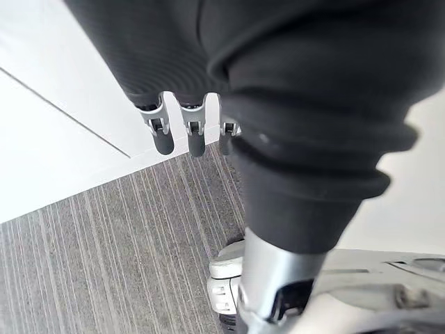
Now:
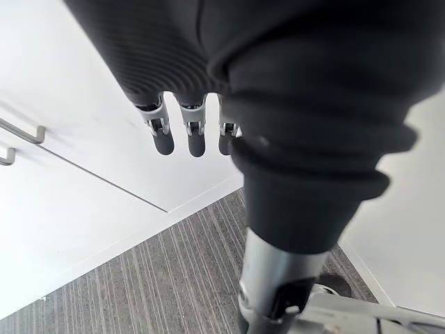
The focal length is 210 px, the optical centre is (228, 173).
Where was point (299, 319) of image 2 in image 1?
hidden
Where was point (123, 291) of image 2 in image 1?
[73, 236]
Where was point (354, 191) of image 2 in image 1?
on the gripper
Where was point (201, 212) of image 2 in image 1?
[168, 162]
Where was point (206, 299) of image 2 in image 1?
[166, 248]
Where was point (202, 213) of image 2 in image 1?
[169, 163]
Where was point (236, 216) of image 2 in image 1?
[205, 171]
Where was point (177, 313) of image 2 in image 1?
[134, 260]
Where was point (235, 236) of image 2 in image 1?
[202, 192]
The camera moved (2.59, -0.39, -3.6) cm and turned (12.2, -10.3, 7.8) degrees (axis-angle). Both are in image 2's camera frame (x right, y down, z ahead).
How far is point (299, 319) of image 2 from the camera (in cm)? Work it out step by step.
In image 1: hidden, so can't triangulate
Depth by eye ≈ 13.4 cm
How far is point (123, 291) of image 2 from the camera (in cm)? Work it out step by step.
In image 1: (73, 236)
Lens distortion: small
Without the rotation = (73, 236) rotated by (-12.2, 10.3, -7.8) degrees = (126, 297)
Shift in y = 297 − 291 = 6 px, too small to triangulate
Depth by eye ≈ 61.4 cm
